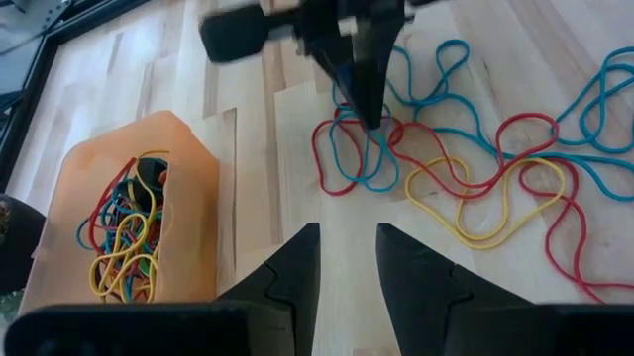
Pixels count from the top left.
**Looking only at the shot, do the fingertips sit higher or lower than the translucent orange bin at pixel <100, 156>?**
Lower.

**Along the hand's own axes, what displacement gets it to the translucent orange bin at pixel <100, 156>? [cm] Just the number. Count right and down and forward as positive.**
-22.0, 2.6, 19.5

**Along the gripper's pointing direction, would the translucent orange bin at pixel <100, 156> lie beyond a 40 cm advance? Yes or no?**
No.

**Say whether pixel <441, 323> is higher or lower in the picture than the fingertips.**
Lower.

